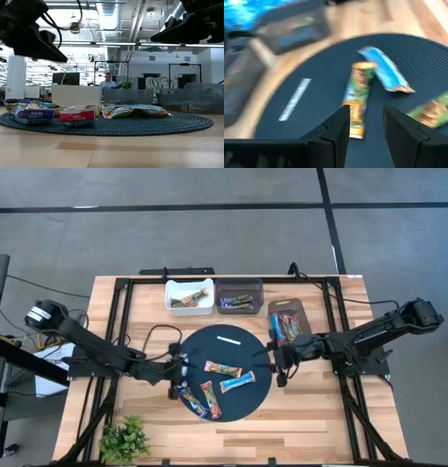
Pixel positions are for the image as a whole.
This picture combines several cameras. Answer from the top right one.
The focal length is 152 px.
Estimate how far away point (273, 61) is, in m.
0.408
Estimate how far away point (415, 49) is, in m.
0.295
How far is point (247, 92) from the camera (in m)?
0.325
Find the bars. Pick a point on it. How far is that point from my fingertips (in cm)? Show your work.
Where the fingertips would meet: at (367, 112), depth ≈ 11.0 cm
Bars: at (359, 95), depth ≈ 23.4 cm
Ahead = object depth − fingertip depth = 23.4 − 11.0 = 12.4 cm
Right of the fingertips ≈ -0.1 cm
Down from the fingertips ≈ -0.4 cm
Straight-line distance = √(ahead² + right² + down²) = √(12.4² + (-0.1)² + (-0.4)²) = 12.4 cm
